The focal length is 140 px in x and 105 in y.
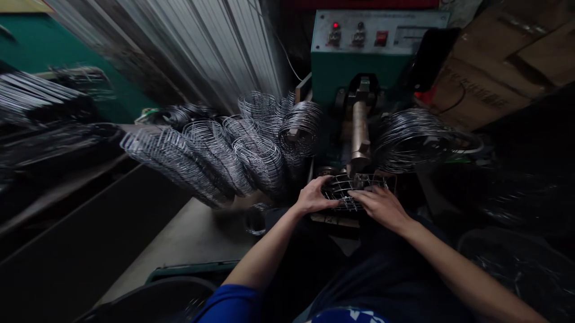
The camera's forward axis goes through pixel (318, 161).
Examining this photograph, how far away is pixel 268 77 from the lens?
104.5 centimetres

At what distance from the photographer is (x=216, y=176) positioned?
0.82 meters

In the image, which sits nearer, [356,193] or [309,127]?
[356,193]

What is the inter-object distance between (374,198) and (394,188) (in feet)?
2.17

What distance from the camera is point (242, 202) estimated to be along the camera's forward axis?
1.05 metres

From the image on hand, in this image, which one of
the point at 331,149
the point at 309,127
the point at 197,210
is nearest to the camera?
the point at 309,127

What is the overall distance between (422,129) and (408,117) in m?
0.09

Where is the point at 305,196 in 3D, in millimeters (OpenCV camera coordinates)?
(-34, 117, 357)

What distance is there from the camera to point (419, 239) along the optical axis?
0.27 meters

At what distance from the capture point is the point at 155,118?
1108mm

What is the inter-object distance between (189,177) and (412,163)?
1012mm

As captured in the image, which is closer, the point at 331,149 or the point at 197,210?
the point at 331,149

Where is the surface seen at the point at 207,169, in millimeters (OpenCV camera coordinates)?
(-602, 57, 759)

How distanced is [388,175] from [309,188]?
73.0 centimetres

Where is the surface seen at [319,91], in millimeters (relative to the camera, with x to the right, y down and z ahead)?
(1, -333, 505)

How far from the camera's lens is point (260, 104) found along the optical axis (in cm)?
80.9

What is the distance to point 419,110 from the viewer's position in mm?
456

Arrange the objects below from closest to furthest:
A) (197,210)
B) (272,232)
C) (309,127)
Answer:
(272,232) < (309,127) < (197,210)

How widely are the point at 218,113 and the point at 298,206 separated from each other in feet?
5.18

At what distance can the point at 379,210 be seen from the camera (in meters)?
0.29

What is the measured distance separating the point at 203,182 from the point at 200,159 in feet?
0.72

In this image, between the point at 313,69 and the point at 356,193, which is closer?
the point at 356,193

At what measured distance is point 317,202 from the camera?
346 mm
